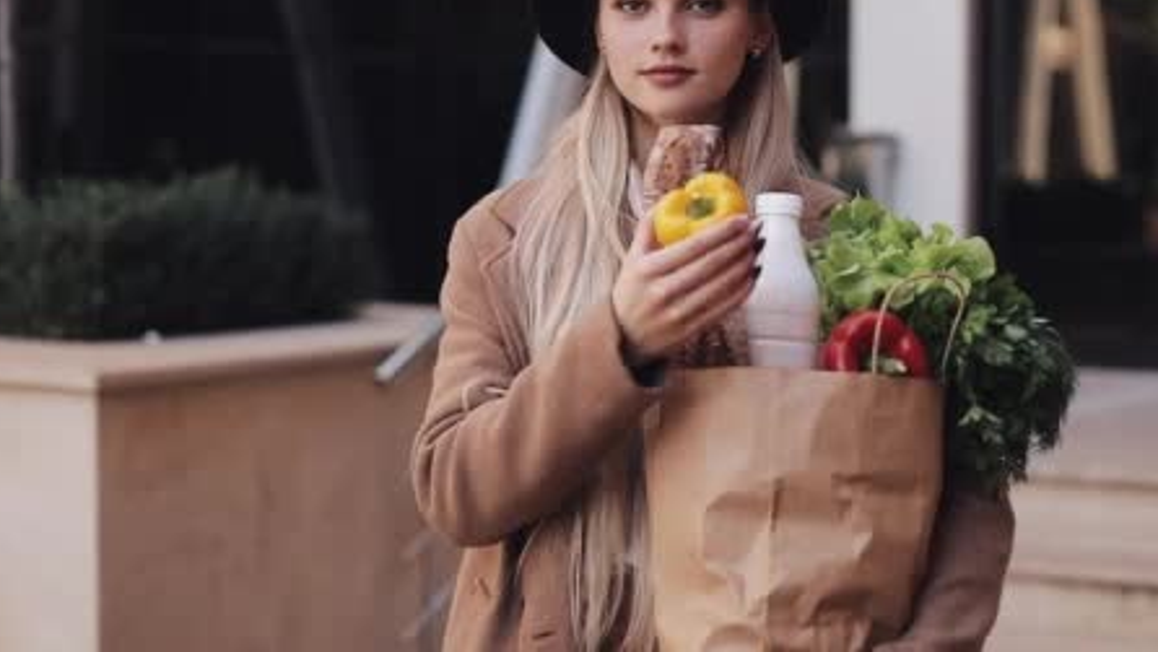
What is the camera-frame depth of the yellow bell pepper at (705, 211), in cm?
300.2
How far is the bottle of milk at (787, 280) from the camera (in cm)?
298.8
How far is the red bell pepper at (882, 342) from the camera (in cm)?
298.0
